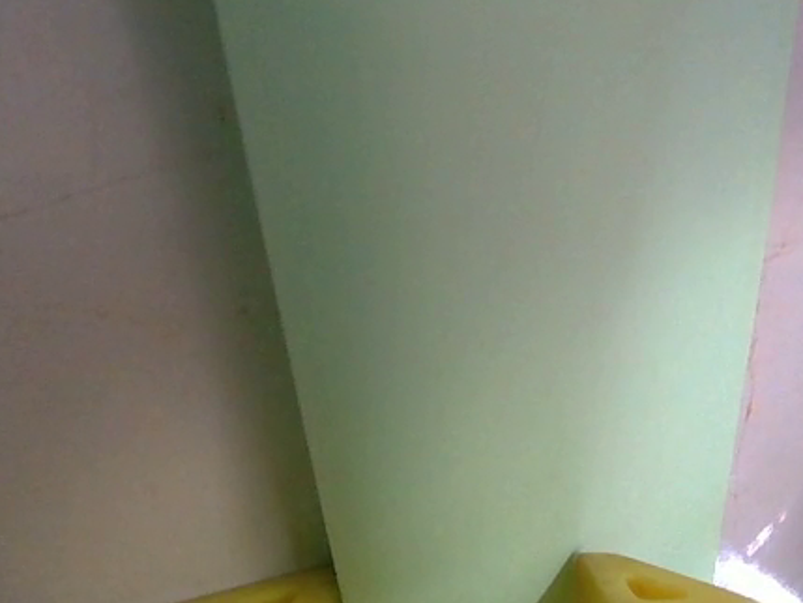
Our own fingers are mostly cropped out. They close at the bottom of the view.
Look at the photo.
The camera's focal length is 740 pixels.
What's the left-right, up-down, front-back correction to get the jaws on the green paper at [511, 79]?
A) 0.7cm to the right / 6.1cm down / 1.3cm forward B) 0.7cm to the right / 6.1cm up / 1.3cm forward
B
